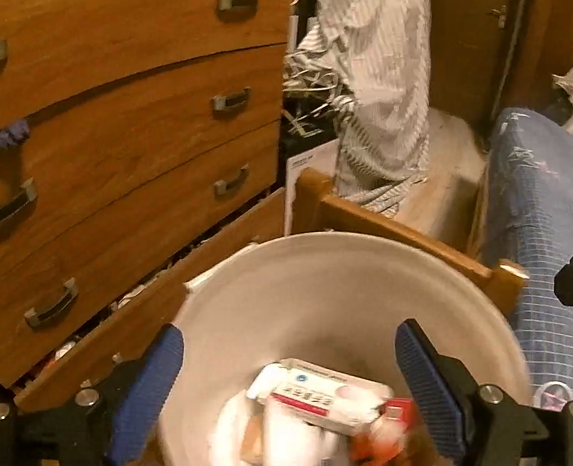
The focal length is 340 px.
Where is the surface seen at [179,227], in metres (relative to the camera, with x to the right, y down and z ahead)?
(-0.201, -0.012, 0.613)

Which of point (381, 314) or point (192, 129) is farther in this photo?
point (192, 129)

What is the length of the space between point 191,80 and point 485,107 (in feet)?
7.894

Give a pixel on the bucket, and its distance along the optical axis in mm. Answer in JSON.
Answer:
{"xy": [342, 275], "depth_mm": 281}

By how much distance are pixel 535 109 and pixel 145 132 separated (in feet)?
6.697

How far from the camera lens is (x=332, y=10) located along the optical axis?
93.6 centimetres

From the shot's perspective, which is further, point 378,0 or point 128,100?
point 378,0

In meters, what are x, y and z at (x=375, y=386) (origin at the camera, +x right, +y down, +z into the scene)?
(0.084, 0.145, 0.286)

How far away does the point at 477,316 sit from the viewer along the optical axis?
218mm

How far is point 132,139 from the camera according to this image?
17.27 inches

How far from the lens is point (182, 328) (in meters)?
0.187

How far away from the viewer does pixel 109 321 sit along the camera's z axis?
0.518 meters

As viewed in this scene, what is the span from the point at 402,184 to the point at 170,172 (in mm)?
1000

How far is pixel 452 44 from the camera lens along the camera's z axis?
194.8cm

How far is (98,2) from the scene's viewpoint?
281 millimetres

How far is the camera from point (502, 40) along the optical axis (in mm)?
1735

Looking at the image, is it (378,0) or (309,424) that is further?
(378,0)

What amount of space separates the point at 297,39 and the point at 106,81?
2.759ft
